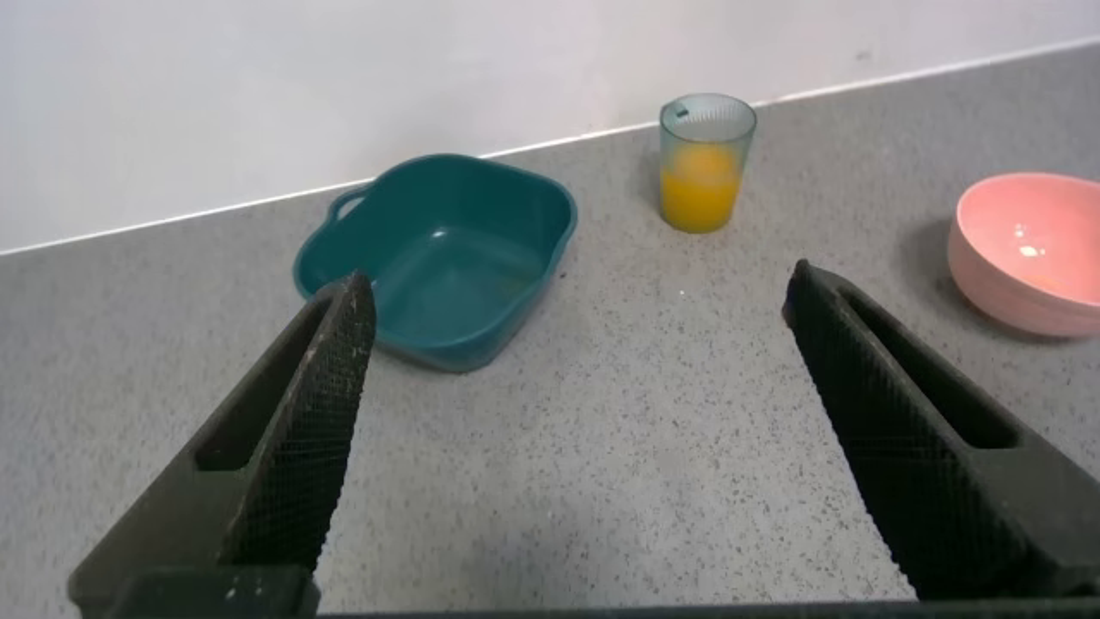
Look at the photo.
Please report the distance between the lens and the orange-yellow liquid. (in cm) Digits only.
49.8
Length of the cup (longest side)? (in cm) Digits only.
13.0
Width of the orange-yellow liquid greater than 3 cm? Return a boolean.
true
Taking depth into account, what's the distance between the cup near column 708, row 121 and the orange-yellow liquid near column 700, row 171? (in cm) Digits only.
6.8
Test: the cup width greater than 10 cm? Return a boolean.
false
